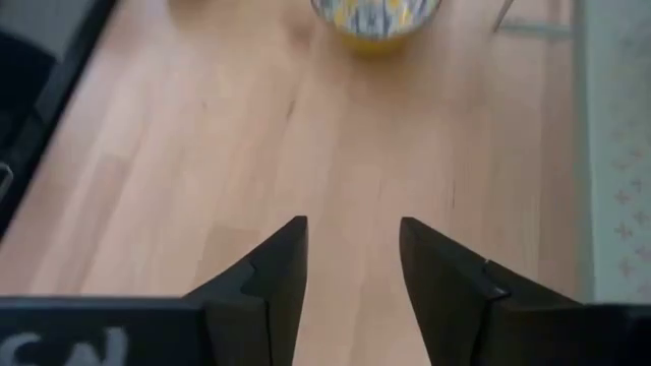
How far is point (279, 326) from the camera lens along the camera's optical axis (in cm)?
6.8

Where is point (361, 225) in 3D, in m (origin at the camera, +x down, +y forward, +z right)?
(0.037, 0.290, 0.033)

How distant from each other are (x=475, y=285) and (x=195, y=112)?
0.324m

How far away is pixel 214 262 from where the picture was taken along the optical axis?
11.25 inches

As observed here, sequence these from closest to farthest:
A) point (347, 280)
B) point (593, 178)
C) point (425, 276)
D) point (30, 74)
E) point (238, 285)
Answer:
point (238, 285) < point (425, 276) < point (593, 178) < point (347, 280) < point (30, 74)

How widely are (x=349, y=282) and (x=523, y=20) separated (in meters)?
0.317

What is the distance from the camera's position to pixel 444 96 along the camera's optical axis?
321mm

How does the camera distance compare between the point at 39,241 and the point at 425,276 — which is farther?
the point at 39,241

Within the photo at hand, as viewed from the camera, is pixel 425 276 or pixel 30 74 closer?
pixel 425 276

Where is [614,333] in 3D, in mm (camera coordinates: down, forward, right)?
(17, 38, 34)

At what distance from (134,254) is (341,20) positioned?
303 millimetres

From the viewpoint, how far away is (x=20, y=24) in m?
0.381

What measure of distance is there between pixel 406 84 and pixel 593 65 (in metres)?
0.173

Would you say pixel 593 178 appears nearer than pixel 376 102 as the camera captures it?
Yes

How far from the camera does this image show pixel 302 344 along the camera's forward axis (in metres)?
0.263

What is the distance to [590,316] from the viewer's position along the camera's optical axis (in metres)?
0.041

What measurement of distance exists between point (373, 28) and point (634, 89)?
0.767 ft

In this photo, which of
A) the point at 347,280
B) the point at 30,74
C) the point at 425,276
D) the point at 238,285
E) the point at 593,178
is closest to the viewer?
the point at 238,285

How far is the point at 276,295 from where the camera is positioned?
0.064 metres

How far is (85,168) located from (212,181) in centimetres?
13.0

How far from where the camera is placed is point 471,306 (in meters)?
0.067

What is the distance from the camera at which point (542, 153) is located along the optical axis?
29.7 cm

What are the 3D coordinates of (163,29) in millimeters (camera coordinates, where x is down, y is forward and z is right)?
(-171, 364, -180)
